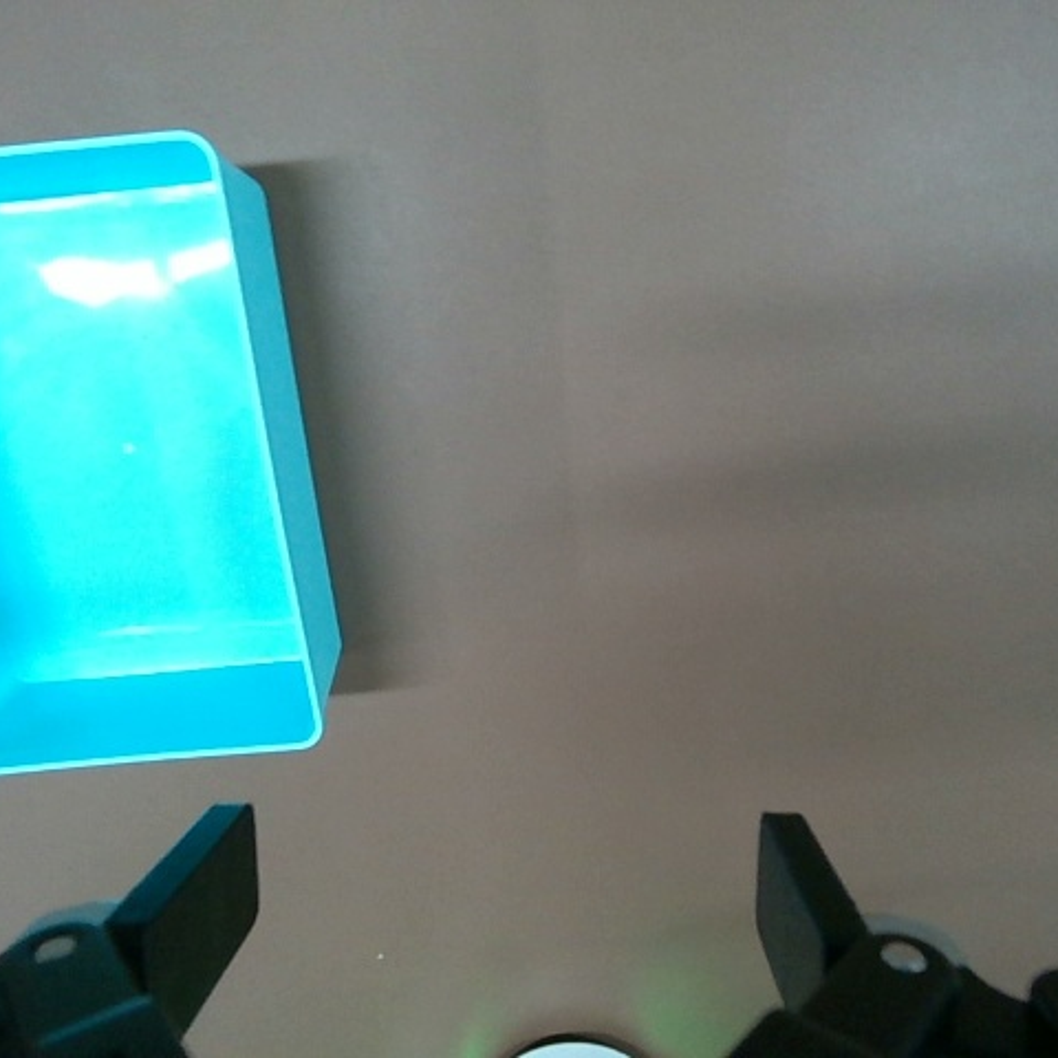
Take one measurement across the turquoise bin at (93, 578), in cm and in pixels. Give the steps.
Real size ≈ 32.7 cm
Edges: (52, 144), (105, 761)
Apparent size = √((105 − 52)² + (761 − 144)²) = 619 px
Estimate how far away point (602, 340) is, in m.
0.517
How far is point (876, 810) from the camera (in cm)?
62.2
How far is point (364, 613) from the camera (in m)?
0.566
